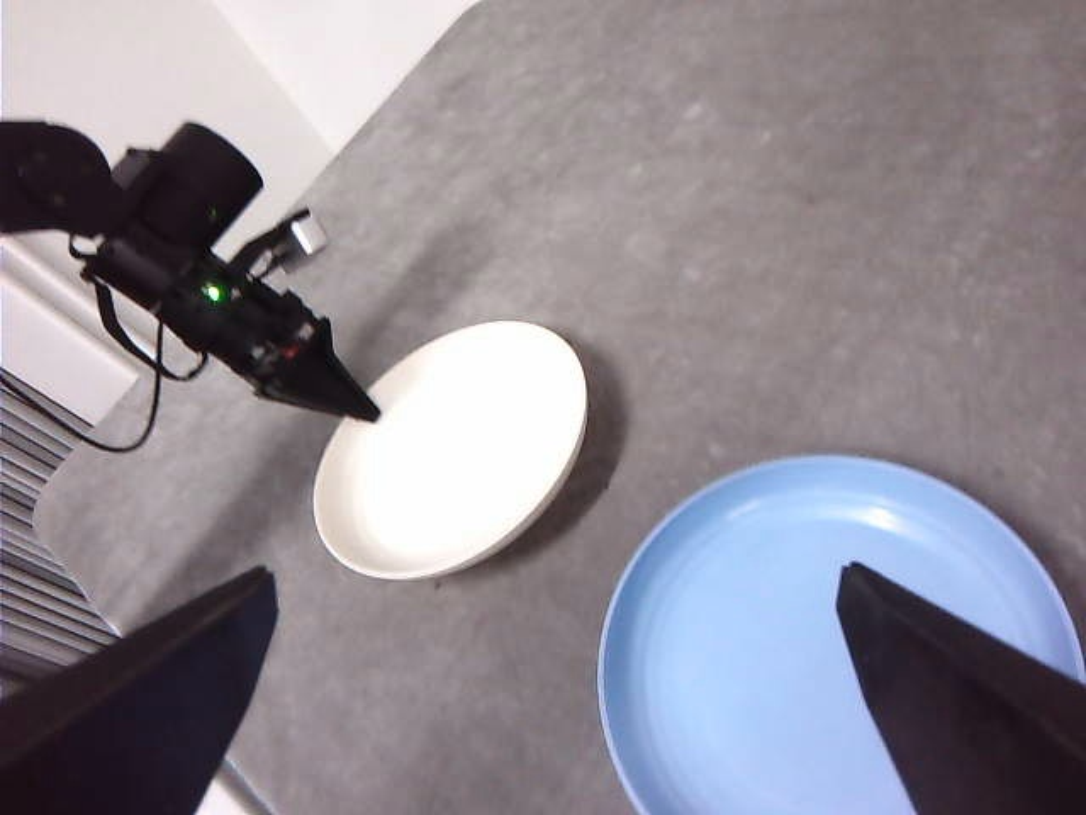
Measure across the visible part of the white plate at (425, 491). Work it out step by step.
Real size ≈ 19.0 cm
Edges: (343, 562), (563, 342)
Size in the image = √((563 − 343)² + (562 − 342)²) = 311 px
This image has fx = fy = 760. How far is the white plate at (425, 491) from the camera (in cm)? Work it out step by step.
Depth = focal length × real size / size in the image = 760 × 19.0 / 311 = 46.4 cm
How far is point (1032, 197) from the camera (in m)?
0.441
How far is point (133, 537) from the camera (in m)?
0.623
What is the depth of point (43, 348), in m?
1.259
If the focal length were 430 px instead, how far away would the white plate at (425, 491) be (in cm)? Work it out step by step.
Depth = focal length × real size / size in the image = 430 × 19.0 / 311 = 26.3 cm
